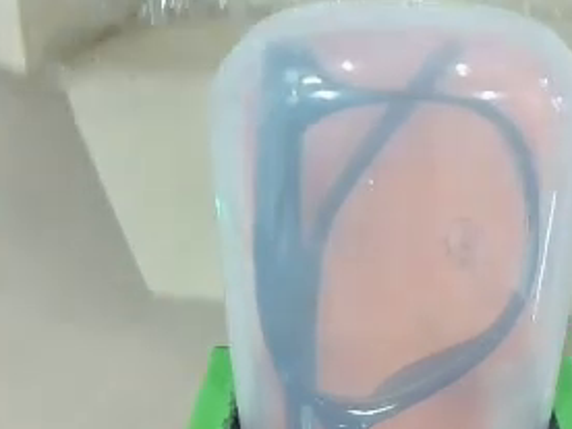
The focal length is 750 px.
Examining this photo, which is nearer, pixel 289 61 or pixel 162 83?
pixel 289 61

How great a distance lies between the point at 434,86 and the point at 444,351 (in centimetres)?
4.1

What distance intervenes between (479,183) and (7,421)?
1.559ft

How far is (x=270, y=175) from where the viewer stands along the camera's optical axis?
110 mm

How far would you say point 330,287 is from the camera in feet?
0.371

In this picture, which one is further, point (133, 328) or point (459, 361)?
point (133, 328)

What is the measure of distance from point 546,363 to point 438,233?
30 mm

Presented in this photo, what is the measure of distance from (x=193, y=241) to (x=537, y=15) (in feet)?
0.587

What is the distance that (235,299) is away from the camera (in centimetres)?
12.0

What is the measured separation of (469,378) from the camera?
114mm

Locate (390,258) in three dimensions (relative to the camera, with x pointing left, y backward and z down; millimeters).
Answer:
(-15, -110, 6)

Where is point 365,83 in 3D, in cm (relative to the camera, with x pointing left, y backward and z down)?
(-1.1, -10.4, -1.8)

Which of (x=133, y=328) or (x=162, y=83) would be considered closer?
(x=162, y=83)

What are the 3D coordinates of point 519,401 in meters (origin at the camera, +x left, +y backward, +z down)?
(-0.037, -0.115, 0.031)

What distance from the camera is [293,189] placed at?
0.361ft

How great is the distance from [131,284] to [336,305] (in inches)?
12.71

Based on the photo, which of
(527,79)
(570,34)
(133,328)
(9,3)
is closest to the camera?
(527,79)

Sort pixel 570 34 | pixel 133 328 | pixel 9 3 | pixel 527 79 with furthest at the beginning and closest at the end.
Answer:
pixel 133 328, pixel 570 34, pixel 9 3, pixel 527 79

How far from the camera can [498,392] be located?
11.5cm

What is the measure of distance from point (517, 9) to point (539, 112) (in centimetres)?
23.0

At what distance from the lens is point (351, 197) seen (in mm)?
109

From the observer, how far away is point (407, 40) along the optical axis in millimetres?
102

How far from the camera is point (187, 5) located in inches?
12.62
